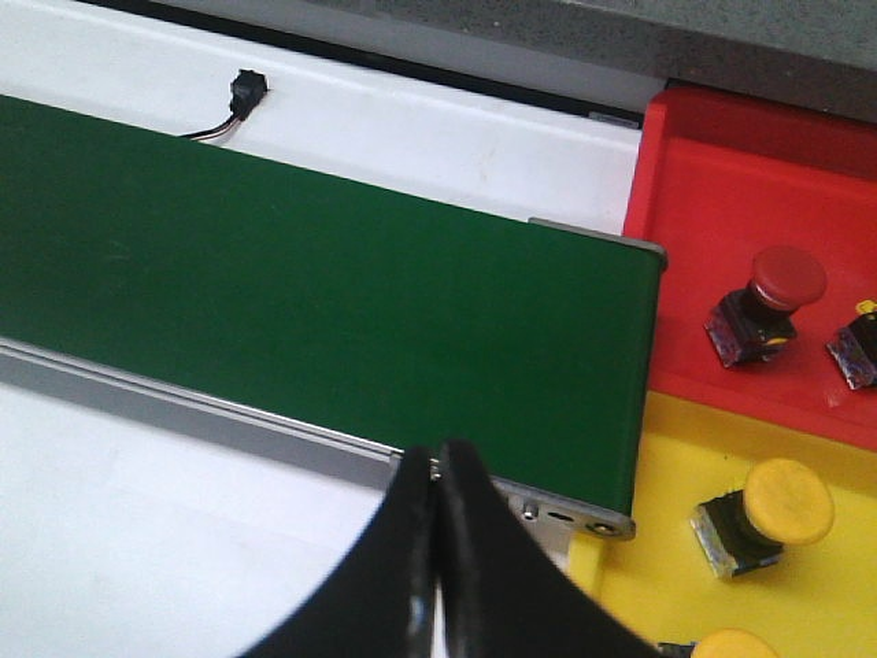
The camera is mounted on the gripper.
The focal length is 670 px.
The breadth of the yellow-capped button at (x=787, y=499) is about 3.8 cm.
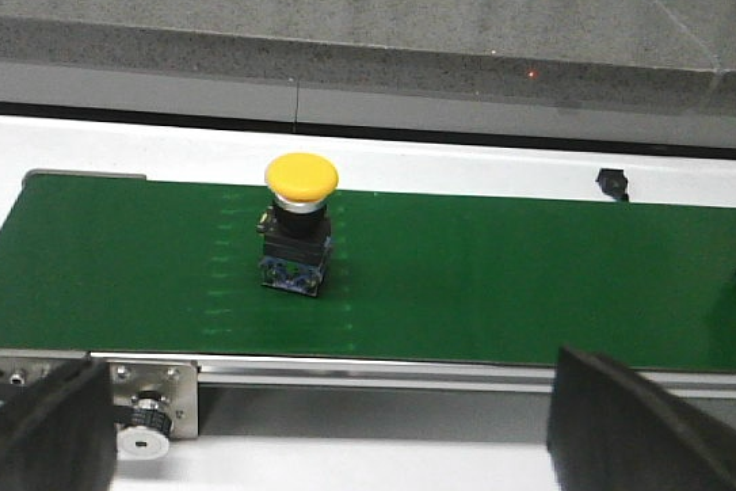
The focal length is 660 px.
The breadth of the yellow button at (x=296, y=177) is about 3.7 cm.
